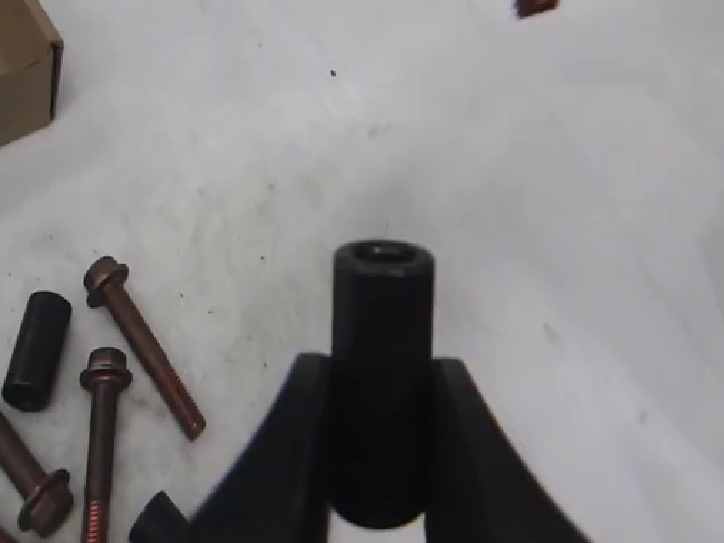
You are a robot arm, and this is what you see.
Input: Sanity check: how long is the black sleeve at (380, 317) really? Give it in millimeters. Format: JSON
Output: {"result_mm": 43}
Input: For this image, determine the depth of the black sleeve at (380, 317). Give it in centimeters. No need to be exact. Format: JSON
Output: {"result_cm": 10}
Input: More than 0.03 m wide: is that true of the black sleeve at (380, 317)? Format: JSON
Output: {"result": false}
